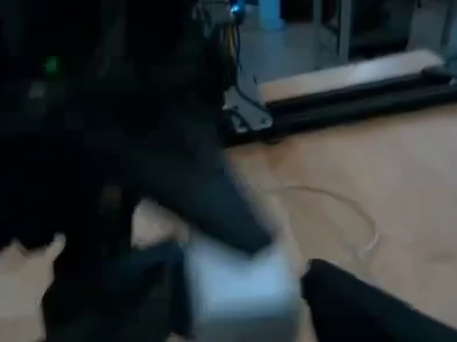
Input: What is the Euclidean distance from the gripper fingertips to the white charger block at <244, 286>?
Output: approx. 1.4 cm
